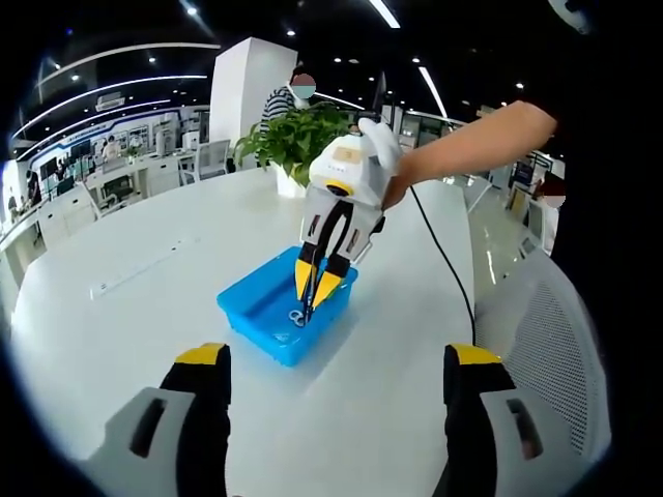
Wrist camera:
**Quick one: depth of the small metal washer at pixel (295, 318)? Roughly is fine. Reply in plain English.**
From the viewpoint of this photo, the small metal washer at pixel (295, 318) is 288 millimeters away.

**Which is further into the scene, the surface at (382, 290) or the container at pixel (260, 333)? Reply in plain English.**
When the surface at (382, 290) and the container at pixel (260, 333) are compared by camera distance, the farther is the surface at (382, 290).

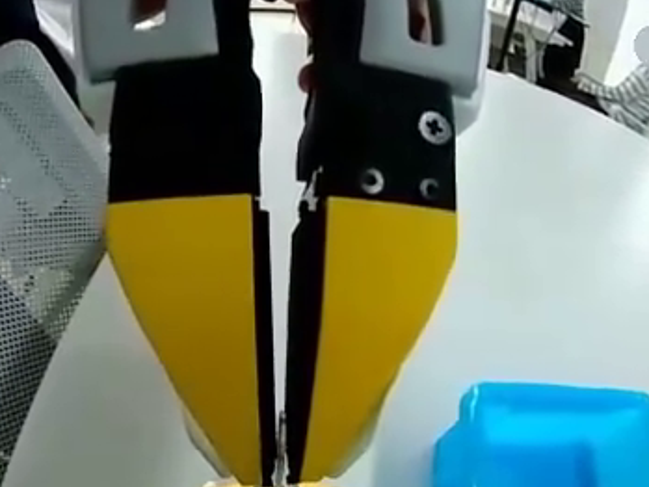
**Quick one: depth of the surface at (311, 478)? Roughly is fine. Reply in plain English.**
From the viewpoint of this photo, the surface at (311, 478) is 56 millimeters away.

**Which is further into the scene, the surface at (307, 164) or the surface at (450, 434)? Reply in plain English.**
When the surface at (307, 164) and the surface at (450, 434) are compared by camera distance, the farther is the surface at (450, 434).

